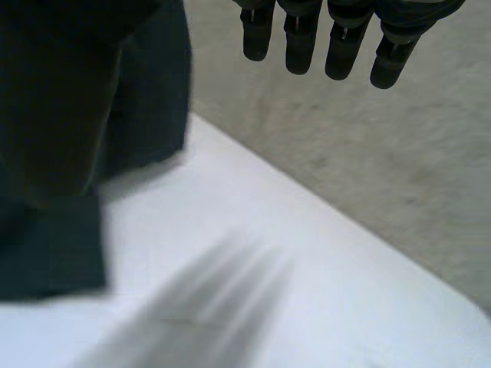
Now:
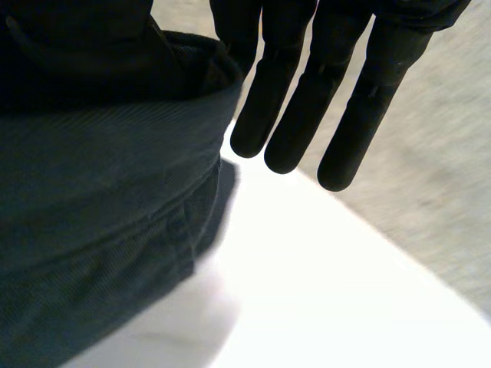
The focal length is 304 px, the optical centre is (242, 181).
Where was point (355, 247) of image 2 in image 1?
[344, 245]
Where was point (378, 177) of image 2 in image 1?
[366, 180]
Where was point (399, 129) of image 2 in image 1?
[380, 136]
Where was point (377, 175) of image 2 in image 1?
[365, 179]
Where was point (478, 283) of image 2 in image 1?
[463, 272]
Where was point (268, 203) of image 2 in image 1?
[262, 211]
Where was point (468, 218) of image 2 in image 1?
[449, 213]
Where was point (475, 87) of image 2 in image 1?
[444, 95]
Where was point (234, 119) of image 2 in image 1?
hidden
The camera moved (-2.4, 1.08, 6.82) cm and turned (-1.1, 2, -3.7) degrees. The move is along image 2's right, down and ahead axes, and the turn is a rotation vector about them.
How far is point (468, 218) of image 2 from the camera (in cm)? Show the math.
Match in image 1: (449, 213)
Lens distortion: small
Corrected for the turn = (449, 213) rotated by (1.1, -2, 3.7) degrees = (431, 219)
Parallax in x = 431 − 468 = -37 px
Pixels from centre = 431 − 242 = 189 px
Depth = (focal length × move right − pixels from centre × move ahead) ÷ parallax = (304 × (-2.4) − 189 × 6.82) ÷ (-37) = (-729.6 − 1288.98) ÷ (-37) = -2018.58 ÷ (-37) = 54.6 cm
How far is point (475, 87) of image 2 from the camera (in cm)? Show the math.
Match in image 1: (444, 95)
Lens distortion: small
Corrected for the turn = (444, 95) rotated by (1.1, -2, 3.7) degrees = (435, 103)
Parallax in x = 435 − 475 = -40 px
Pixels from centre = 435 − 242 = 193 px
Depth = (focal length × move right − pixels from centre × move ahead) ÷ parallax = (304 × (-2.4) − 193 × 6.82) ÷ (-40) = (-729.6 − 1316.26) ÷ (-40) = -2045.86 ÷ (-40) = 51.1 cm
